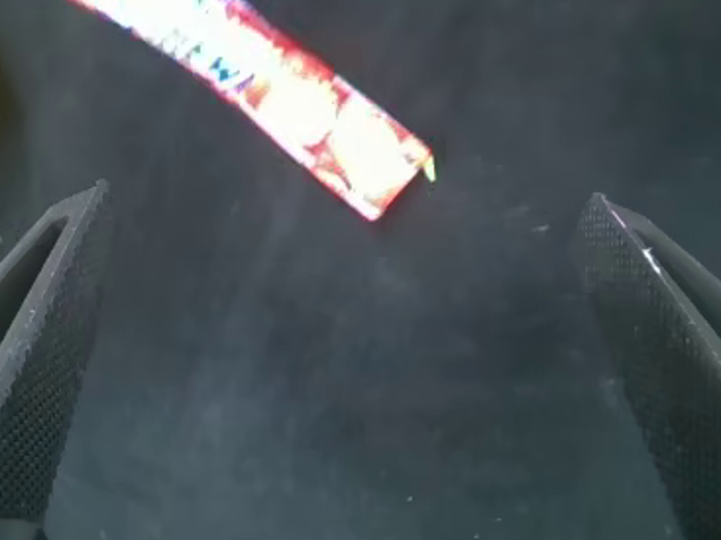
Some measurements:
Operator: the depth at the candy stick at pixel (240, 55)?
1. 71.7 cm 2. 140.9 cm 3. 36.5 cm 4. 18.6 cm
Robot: 4
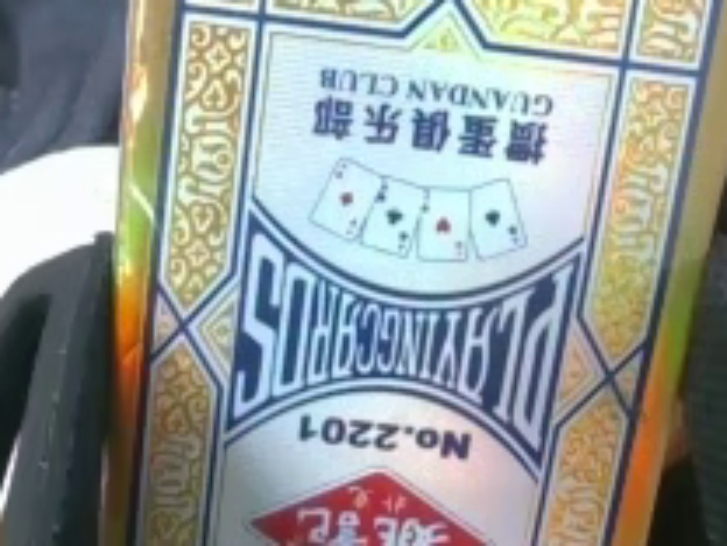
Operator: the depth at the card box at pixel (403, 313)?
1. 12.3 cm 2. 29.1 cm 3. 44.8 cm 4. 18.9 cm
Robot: 1
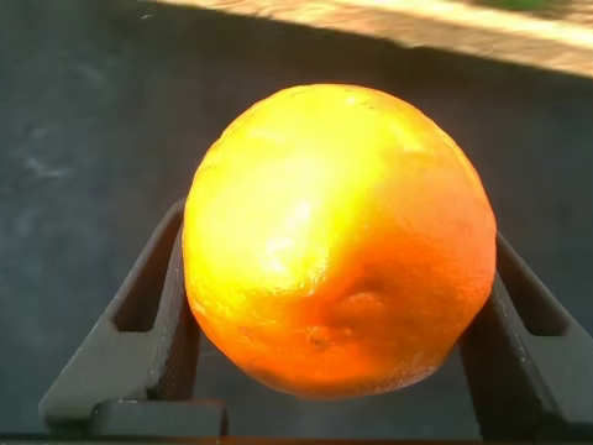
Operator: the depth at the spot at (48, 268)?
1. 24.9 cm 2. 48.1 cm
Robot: 1
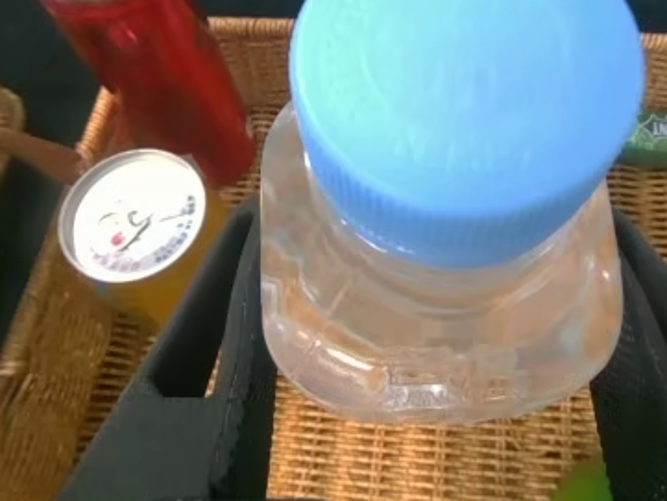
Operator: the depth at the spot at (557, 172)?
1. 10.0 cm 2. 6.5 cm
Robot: 2
